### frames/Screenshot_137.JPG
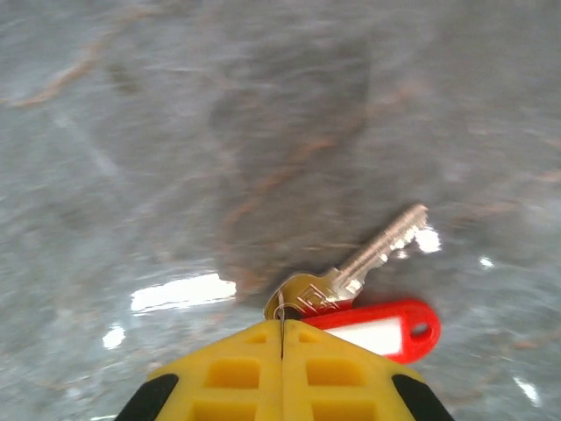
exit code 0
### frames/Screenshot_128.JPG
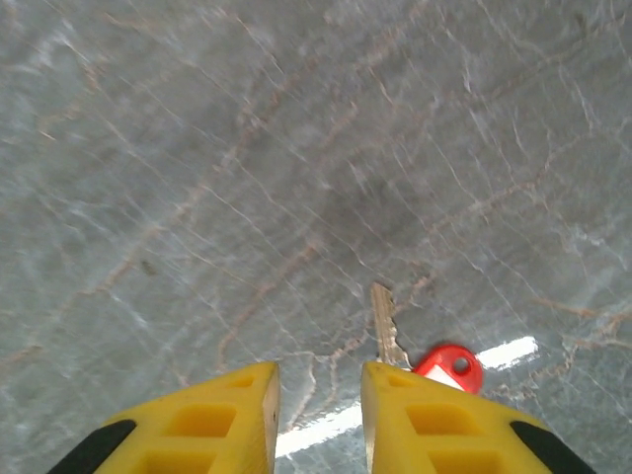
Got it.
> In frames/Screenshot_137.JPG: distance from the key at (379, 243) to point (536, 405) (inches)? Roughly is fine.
3
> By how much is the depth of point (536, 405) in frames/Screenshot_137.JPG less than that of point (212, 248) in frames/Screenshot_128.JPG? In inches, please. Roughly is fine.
2
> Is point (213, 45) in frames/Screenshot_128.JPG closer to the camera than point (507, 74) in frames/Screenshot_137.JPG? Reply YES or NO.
NO.
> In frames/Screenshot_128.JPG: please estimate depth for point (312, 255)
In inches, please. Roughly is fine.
6
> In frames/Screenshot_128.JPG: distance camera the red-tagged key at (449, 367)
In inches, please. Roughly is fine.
6
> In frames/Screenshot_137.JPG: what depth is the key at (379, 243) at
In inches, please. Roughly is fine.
4
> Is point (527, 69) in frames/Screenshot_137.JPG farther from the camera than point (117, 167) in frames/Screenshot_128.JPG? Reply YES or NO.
NO.
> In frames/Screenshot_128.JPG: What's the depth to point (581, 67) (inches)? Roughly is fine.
5
